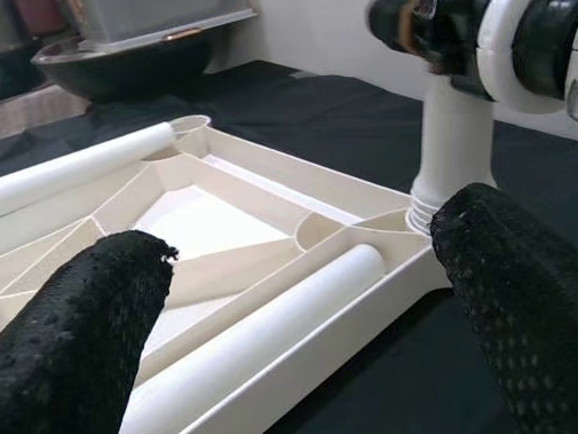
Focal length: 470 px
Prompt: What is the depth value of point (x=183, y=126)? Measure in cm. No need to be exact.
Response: Approximately 49 centimetres.

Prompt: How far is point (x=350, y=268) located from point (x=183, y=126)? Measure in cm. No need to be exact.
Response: About 30 centimetres apart.

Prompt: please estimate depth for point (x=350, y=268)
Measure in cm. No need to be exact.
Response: 26 centimetres or so.

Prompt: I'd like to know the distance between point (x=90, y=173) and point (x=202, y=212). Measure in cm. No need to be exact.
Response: They're about 11 centimetres apart.

